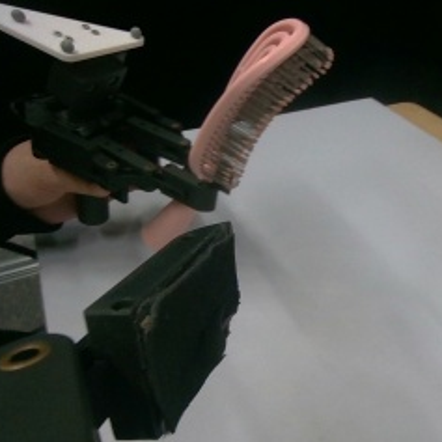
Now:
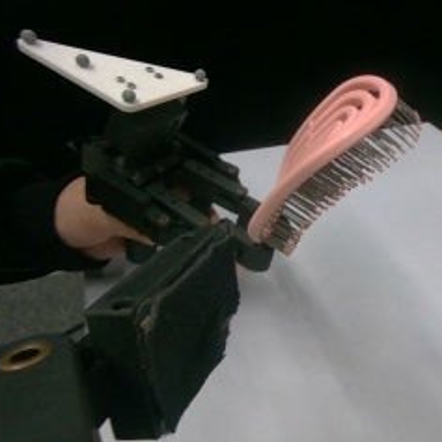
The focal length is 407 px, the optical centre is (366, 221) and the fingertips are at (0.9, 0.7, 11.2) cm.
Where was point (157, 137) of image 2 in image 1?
[99, 91]
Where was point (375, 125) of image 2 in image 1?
[291, 52]
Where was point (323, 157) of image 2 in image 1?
[246, 80]
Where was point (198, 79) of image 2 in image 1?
[134, 36]
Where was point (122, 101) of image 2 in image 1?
[60, 51]
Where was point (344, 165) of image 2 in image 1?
[270, 83]
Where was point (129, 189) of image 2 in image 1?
[75, 139]
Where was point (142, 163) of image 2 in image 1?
[87, 116]
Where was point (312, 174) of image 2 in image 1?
[239, 98]
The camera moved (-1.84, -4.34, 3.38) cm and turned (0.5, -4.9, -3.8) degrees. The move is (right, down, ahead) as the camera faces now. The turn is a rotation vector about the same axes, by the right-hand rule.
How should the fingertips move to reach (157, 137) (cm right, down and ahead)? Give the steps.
In image 1: (99, 91)
Lens distortion: small
With the camera's turn undone = (99, 91) rotated by (-0.5, 4.9, 3.8) degrees = (155, 86)
Disparity in y = 86 - 137 = -51 px
Pixels from centre = 86 - 221 = -135 px
Depth = (focal length * move down - pixels from centre * move ahead) / disparity = (407 * (-4.34) - (-135) * 3.38) / (-51) = (-1766.38 - (-456.3)) / (-51) = -1310.08 / (-51) = 25.7 cm
Right of the camera = (x - centre x) * depth / focal length = (157 - 366) * 25.7 / 407 = -13.2 cm
Down from the camera = (y - centre y) * depth / focal length = (137 - 221) * 25.7 / 407 = -5.3 cm
From the fingertips = (right, down, depth) - fingertips = (-13.2, -5.3, 25.7) - (0.9, 0.7, 11.2) = (-14.1, -6.0, 14.5) cm
If I closed now, would that point be between the fingertips? no
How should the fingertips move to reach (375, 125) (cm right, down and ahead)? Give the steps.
In image 1: (291, 52)
Lens distortion: small
With the camera's turn undone = (291, 52) rotated by (-0.5, 4.9, 3.8) degrees = (338, 55)
Disparity in y = 55 - 125 = -70 px
Pixels from centre = 55 - 221 = -166 px
Depth = (focal length * move down - pixels from centre * move ahead) / disparity = (407 * (-4.34) - (-166) * 3.38) / (-70) = (-1766.38 - (-561.08)) / (-70) = -1205.3 / (-70) = 17.2 cm
Right of the camera = (x - centre x) * depth / focal length = (375 - 366) * 17.2 / 407 = 0.4 cm
Down from the camera = (y - centre y) * depth / focal length = (125 - 221) * 17.2 / 407 = -4.1 cm
From the fingertips = (right, down, depth) - fingertips = (0.4, -4.1, 17.2) - (0.9, 0.7, 11.2) = (-0.5, -4.8, 6.0) cm
If I closed now, would that point be between the fingertips? no
